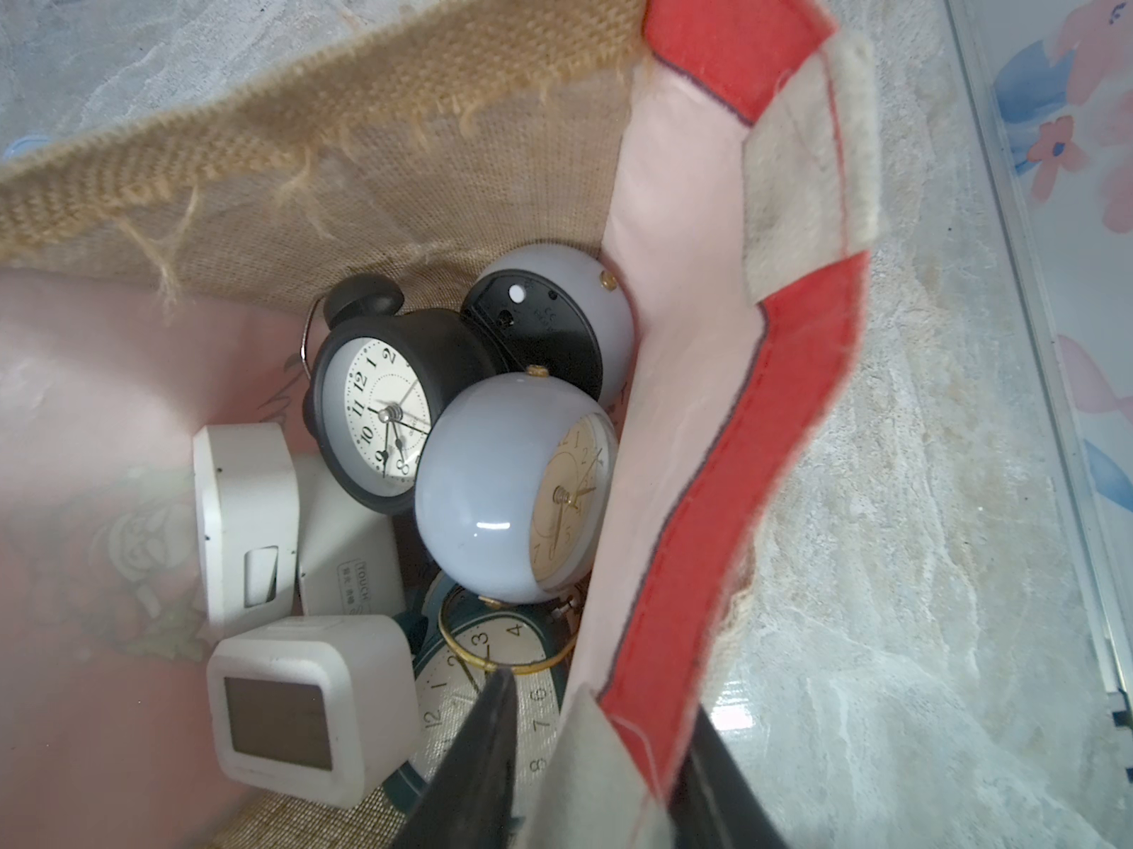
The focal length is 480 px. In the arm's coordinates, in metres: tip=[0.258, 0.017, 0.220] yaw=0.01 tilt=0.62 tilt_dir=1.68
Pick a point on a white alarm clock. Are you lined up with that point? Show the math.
White alarm clock: pixel (519, 455)
Spot straight below the gripper: (605, 695)
Error right in the image ≈ -0.036 m
Error up in the image ≈ 0.051 m
Image right, in the arm's axes = (cos(yaw), sin(yaw)) = (cos(0.01), sin(0.01)) = (1.000, 0.010)
Image up, in the arm's axes = (-sin(yaw), cos(yaw)) = (-0.010, 1.000)
Move = error right × image right + error up × image up = -0.036 × (1.000, 0.010) + 0.051 × (-0.010, 1.000) = (-0.037, 0.051) m
Target = tip + move = (0.258, 0.017) + (-0.037, 0.051) = (0.221, 0.068) m
Distance to move = √((-0.037)² + 0.051²) = 0.063 m
Lined up (within 0.02 m)? 0.063 ≥ 0.02, so no
